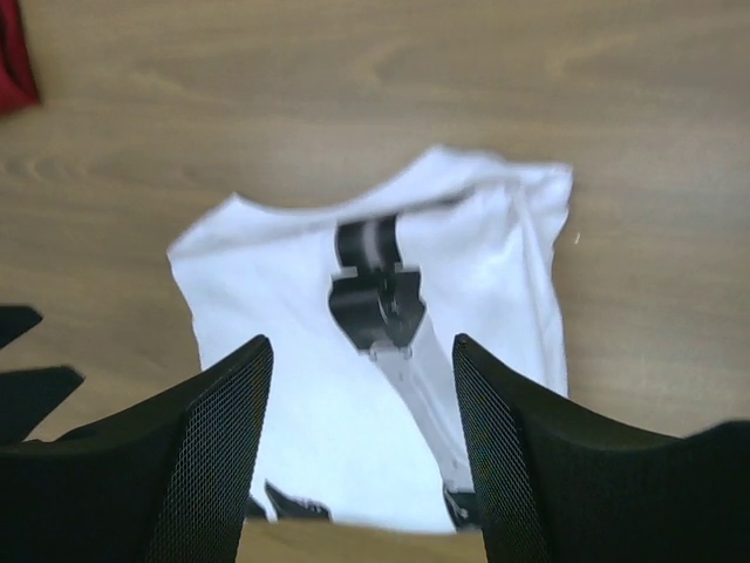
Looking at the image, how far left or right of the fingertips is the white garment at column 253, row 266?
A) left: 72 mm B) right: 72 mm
A
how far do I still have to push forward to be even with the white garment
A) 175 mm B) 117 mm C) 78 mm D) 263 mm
B
